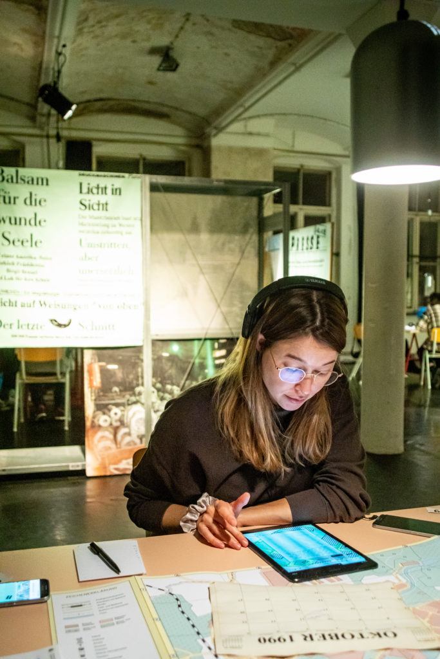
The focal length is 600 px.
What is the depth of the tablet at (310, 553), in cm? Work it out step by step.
Edge pixels: (244, 532), (377, 565)
Physical size parallel to the image plane ≈ 31.9 cm
Apparent size = √((377 − 244)² + (565 − 532)²) = 137 px
Distance = focal length × physical size / apparent size = 600 × 31.9 / 137 = 139.7 cm
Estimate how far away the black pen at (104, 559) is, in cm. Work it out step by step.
Edge pixels: (89, 543), (120, 572)
Physical size parallel to the image plane ≈ 9.6 cm
Apparent size = √((120 − 89)² + (572 − 543)²) = 42 px
Distance = focal length × physical size / apparent size = 600 × 9.6 / 42 = 137.1 cm
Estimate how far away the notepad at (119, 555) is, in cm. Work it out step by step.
Edge pixels: (75, 564), (141, 556)
Physical size parallel to the image plane ≈ 15.0 cm
Apparent size = √((141 − 75)² + (564 − 556)²) = 66 px
Distance = focal length × physical size / apparent size = 600 × 15.0 / 66 = 136.4 cm
